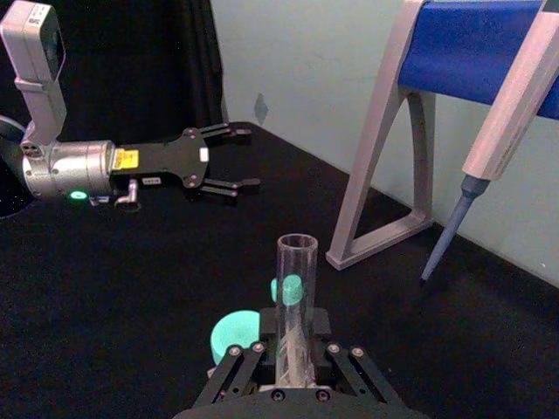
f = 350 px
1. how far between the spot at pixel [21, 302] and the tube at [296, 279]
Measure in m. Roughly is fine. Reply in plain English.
0.38 m
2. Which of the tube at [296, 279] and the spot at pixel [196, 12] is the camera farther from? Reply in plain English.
Probably the spot at pixel [196, 12].
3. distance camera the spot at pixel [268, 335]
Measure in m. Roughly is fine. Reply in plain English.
Somewhere near 0.14 m.
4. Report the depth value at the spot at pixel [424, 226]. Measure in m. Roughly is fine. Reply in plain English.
The spot at pixel [424, 226] sits about 0.45 m away.
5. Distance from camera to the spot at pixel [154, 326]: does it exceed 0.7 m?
no
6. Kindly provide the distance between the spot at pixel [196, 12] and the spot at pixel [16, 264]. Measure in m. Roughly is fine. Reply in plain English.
~0.69 m
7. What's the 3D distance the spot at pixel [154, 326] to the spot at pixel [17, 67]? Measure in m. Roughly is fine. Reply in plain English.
Looks like 0.24 m.
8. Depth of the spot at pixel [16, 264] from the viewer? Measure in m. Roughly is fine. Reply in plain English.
Its depth is about 0.42 m.
